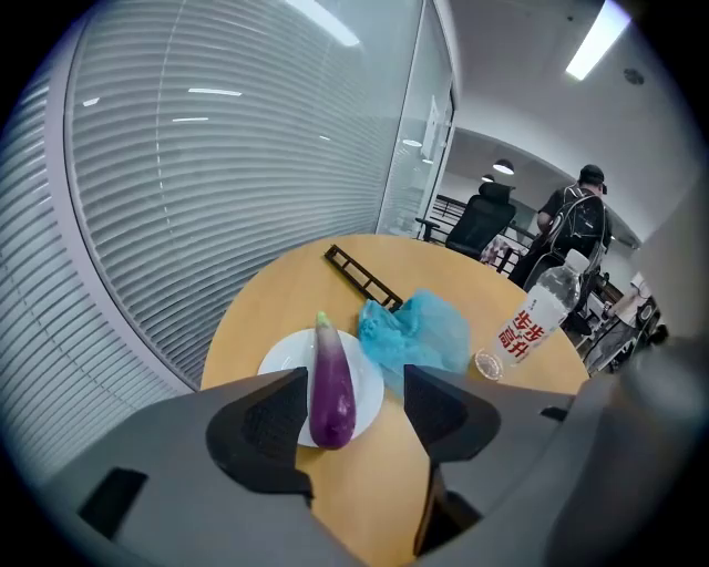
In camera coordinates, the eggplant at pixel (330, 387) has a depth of 14.3 centimetres.
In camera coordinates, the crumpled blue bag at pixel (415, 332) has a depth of 23.8 centimetres.
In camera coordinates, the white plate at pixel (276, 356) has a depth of 21.0 centimetres.
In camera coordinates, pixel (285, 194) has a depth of 41.5 centimetres.
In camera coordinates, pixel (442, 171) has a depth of 217.9 centimetres.
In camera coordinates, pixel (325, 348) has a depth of 18.5 centimetres.
